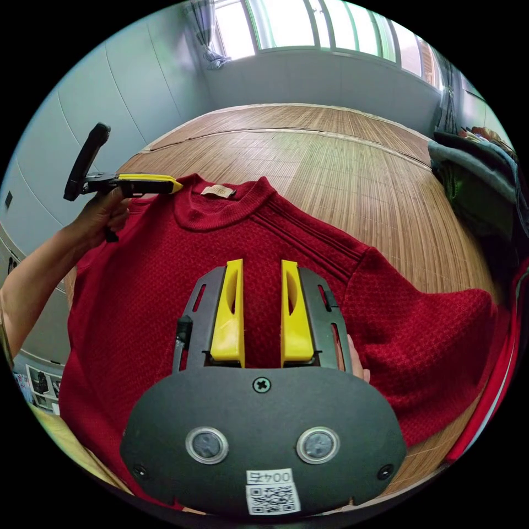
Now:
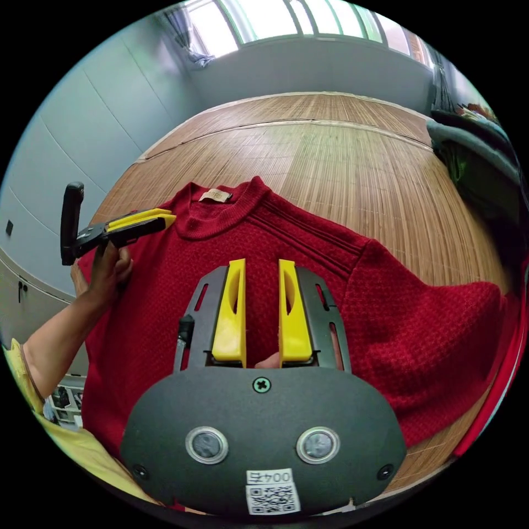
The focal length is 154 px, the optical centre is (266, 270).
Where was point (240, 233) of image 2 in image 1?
[243, 229]
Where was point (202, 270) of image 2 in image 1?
[201, 262]
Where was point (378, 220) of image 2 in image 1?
[376, 228]
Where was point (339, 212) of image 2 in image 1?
[340, 218]
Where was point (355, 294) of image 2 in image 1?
[353, 297]
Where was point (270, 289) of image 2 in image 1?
[270, 286]
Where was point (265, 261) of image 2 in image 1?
[268, 260]
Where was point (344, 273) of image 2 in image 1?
[344, 277]
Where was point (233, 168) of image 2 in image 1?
[240, 168]
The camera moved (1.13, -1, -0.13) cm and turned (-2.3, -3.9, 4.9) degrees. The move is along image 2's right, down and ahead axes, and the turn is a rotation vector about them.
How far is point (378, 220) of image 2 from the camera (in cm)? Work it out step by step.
Same point in image 1: (376, 228)
Lens distortion: too large to triangulate
Estimated depth ~ 15.4 cm
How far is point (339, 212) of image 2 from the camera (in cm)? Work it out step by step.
Same point in image 1: (340, 218)
Lens distortion: too large to triangulate
Estimated depth ~ 17.0 cm
